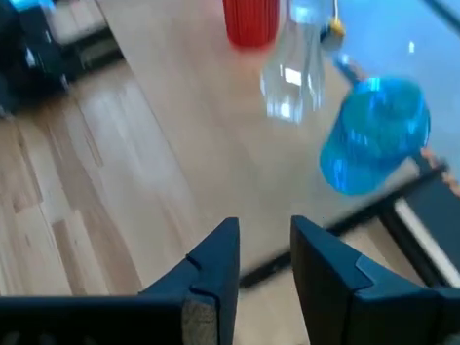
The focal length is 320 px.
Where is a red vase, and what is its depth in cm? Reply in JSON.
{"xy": [251, 15], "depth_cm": 31.2}
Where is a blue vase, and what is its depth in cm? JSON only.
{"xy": [381, 127], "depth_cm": 20.8}
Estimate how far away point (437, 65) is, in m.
1.486
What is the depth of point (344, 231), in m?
0.249
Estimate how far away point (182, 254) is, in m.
0.426
